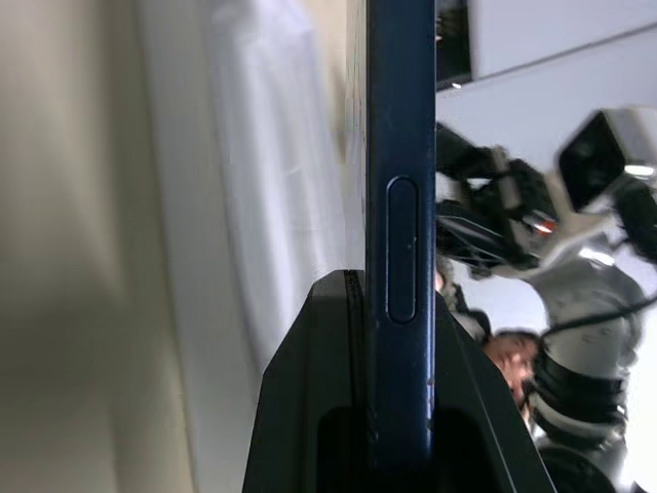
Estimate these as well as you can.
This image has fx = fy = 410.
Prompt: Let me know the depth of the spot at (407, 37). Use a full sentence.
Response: The distance from the camera to the spot at (407, 37) is 60 millimetres.

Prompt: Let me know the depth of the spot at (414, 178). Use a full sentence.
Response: The distance from the camera to the spot at (414, 178) is 60 millimetres.

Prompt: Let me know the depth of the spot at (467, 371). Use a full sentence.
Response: The distance from the camera to the spot at (467, 371) is 67 millimetres.

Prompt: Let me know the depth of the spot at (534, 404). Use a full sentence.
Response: The distance from the camera to the spot at (534, 404) is 299 millimetres.

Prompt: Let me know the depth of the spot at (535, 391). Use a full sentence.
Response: The distance from the camera to the spot at (535, 391) is 298 millimetres.

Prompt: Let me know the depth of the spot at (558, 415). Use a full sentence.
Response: The distance from the camera to the spot at (558, 415) is 288 millimetres.

